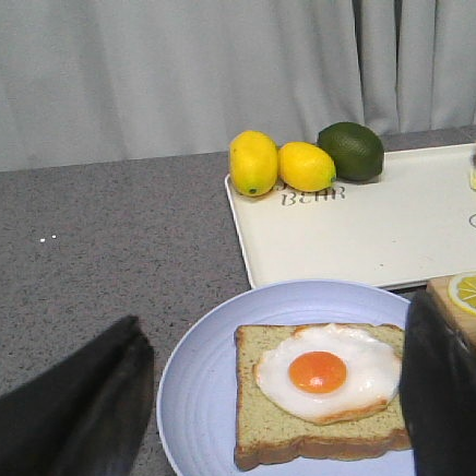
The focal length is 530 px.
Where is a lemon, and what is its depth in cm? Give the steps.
Location: (251, 150)
Edges: (253, 130), (253, 195)
Span in the image = 195 - 130 = 65 px
Actual span ≈ 8.1 cm
Distance from the camera = focal length · actual span / span in the image = 530 · 8.1 / 65 = 66.0 cm
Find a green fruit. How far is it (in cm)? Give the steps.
Location: (354, 146)
Edges: (337, 123), (371, 178)
Span in the image = √((371 - 337)² + (178 - 123)²) = 65 px
Actual span ≈ 7.9 cm
Distance from the camera = focal length · actual span / span in the image = 530 · 7.9 / 65 = 64.4 cm
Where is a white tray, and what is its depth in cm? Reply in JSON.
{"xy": [400, 229], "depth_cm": 58.2}
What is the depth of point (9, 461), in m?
0.064
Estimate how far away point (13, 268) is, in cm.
53.6
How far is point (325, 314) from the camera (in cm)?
45.2
